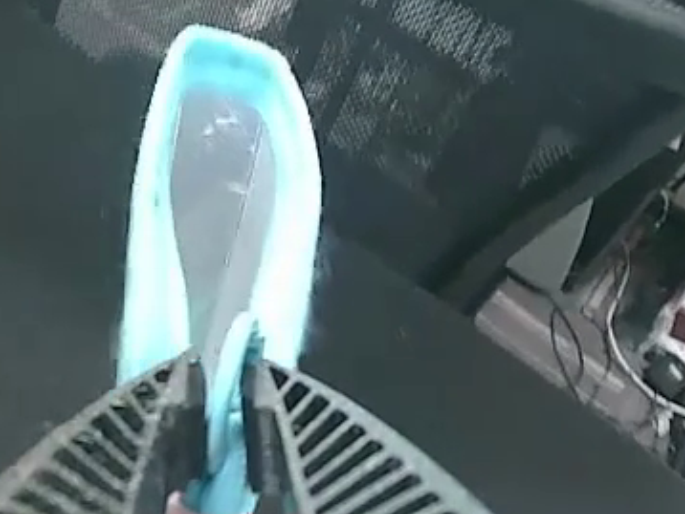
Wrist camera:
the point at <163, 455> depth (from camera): 11.4 centimeters
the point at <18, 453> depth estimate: 33.4 centimeters
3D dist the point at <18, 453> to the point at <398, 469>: 27.0 centimeters
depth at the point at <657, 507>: 43.4 centimeters
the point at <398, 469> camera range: 10.5 centimeters
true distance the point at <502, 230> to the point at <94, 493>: 45.4 centimeters
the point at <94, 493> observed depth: 9.7 centimeters
